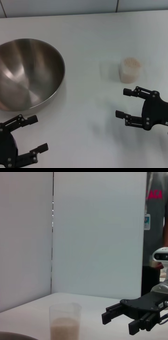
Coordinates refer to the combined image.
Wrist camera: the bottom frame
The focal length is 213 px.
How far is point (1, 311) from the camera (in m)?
0.663
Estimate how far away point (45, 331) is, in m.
0.521
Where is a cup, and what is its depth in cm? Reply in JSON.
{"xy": [65, 320], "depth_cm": 40.9}
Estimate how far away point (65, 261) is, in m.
0.911
